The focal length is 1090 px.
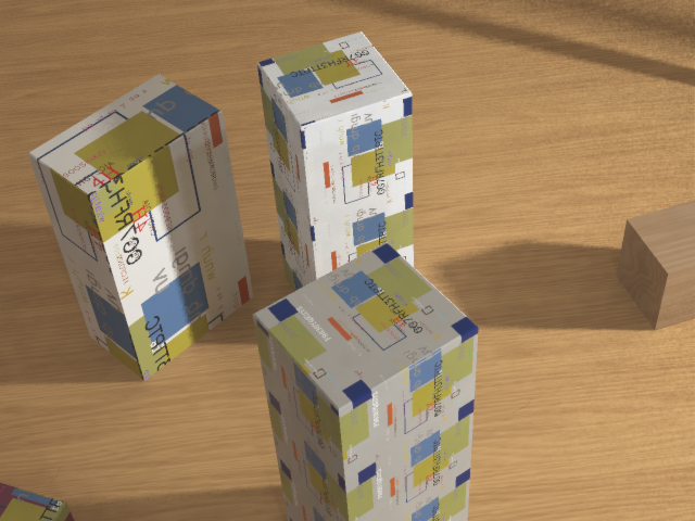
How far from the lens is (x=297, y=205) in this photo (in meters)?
0.683

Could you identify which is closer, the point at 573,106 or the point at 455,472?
the point at 455,472

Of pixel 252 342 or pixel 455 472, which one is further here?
pixel 252 342

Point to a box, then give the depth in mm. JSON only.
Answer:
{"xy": [338, 155], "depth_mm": 637}

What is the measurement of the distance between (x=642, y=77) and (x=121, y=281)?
1.666ft

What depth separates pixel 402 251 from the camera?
0.717 meters

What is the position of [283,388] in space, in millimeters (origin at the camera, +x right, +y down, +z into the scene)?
(-30, 60, 509)

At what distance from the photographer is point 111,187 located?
62.0 centimetres

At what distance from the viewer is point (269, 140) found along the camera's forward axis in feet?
2.277

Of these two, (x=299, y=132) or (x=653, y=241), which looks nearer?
(x=299, y=132)

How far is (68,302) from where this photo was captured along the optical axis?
787mm

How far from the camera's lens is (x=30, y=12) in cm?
105.8

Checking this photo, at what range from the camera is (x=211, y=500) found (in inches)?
26.20

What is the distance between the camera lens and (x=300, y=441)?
527 mm

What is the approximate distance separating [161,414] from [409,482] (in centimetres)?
23.6

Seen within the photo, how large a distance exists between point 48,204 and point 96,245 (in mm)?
46

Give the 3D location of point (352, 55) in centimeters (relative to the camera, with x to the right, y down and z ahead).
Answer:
(0.3, -12.4, 65.6)

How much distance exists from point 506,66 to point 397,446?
53.4 cm
